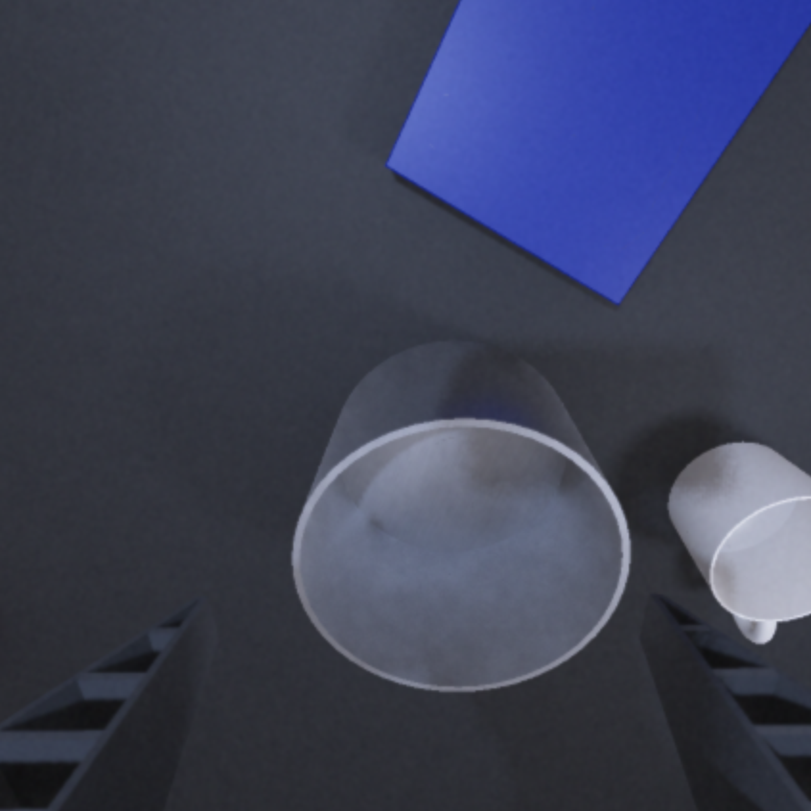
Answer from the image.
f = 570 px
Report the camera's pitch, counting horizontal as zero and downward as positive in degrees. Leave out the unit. 68
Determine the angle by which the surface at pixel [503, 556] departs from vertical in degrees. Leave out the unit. 1
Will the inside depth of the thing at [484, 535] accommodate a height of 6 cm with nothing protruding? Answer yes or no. Yes
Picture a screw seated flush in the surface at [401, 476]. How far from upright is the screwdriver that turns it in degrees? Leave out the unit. 0
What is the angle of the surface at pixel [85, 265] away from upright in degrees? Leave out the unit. 90
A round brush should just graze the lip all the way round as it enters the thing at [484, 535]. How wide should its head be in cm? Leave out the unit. 13
